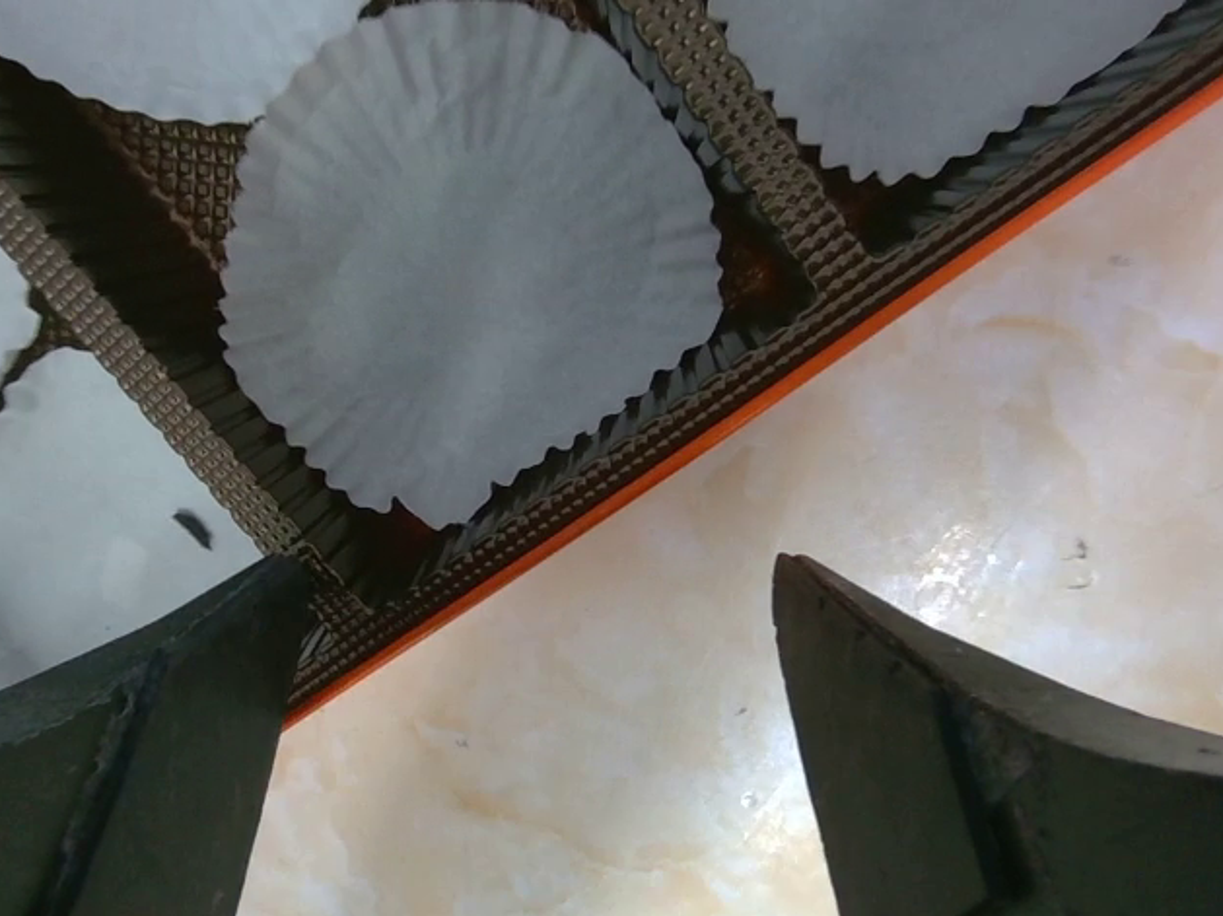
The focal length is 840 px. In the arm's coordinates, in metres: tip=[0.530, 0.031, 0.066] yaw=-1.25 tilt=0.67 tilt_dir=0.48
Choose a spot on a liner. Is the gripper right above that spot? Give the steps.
Liner: at (96, 185)
Spot straight below the gripper: (558, 519)
Gap right in the picture ≈ -0.095 m
Gap up in the picture ≈ 0.070 m
Picture right, in the arm's axes = (cos(yaw), sin(yaw)) = (cos(-1.25), sin(-1.25)) = (0.315, -0.949)
Picture up, in the arm's axes = (-sin(yaw), cos(yaw)) = (0.949, 0.315)
Move = gap right * picture right + gap up * picture up = -0.095 * (0.315, -0.949) + 0.070 * (0.949, 0.315) = (0.037, 0.112) m
Target = tip + move = (0.530, 0.031) + (0.037, 0.112) = (0.567, 0.143) m
Length of the move = sqrt(0.037^2 + 0.112^2) = 0.118 m
Lined up (within 0.02 m)? 0.118 >= 0.02, so no
